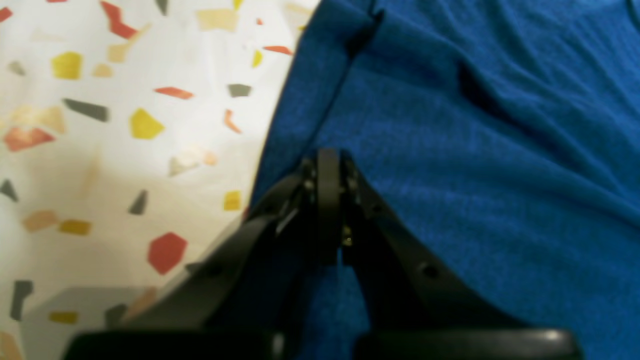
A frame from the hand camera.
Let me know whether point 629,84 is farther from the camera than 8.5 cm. yes
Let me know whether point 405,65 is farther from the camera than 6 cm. yes
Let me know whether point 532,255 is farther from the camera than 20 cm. no
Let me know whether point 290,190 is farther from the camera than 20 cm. no
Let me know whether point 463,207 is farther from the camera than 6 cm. yes
